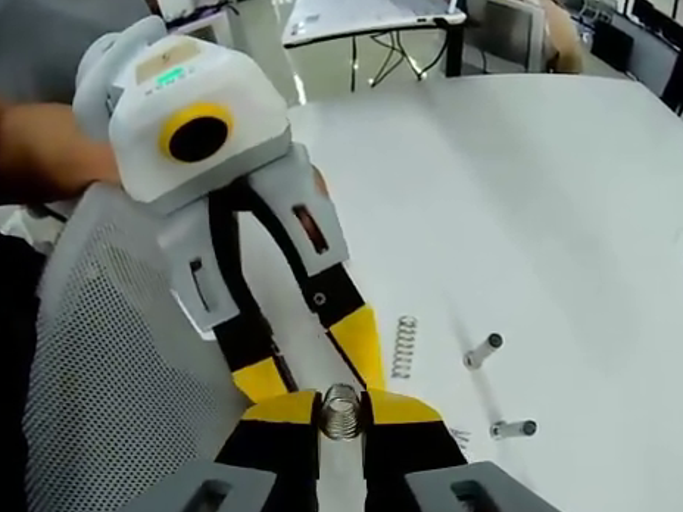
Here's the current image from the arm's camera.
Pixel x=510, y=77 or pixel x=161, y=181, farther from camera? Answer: pixel x=510, y=77
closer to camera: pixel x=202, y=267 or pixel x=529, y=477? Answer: pixel x=202, y=267
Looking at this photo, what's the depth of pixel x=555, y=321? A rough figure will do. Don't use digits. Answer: ten inches
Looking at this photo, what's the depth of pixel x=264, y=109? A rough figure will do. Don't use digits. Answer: four inches
